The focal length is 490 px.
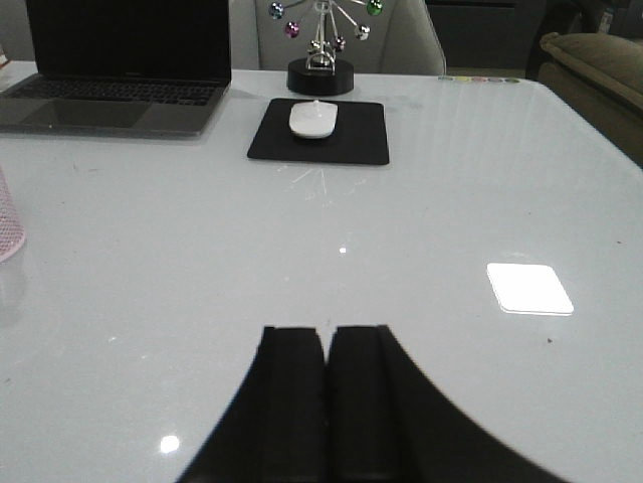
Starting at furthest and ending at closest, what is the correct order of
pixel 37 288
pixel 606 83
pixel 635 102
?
pixel 606 83 > pixel 635 102 > pixel 37 288

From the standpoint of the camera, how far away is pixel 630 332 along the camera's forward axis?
0.35 metres

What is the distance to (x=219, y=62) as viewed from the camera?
75.6 cm

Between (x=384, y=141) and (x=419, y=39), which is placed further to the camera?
(x=419, y=39)

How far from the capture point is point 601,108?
1.25 meters

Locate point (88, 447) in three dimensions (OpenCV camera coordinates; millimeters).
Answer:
(-122, 115, 265)

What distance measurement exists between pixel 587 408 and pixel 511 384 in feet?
0.14

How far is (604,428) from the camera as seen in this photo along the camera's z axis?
28.3 cm

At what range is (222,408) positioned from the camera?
0.941 feet

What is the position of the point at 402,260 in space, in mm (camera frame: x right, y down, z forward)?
(70, 25, 410)

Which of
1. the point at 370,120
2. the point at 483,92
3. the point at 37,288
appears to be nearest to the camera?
the point at 37,288

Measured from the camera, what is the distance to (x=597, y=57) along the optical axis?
4.351 feet

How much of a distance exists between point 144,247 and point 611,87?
1.23 m

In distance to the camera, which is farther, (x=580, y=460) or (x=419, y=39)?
(x=419, y=39)

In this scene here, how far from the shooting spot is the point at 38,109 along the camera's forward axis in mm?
644

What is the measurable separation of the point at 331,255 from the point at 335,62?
0.46 m

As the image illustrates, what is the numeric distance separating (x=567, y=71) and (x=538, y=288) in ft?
4.19

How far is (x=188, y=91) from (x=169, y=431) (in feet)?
1.82

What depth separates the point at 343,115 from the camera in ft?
2.22

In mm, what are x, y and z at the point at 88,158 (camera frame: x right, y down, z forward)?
(-253, -79, 549)

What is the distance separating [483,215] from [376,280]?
0.494ft

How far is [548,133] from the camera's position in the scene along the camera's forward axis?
2.134 ft
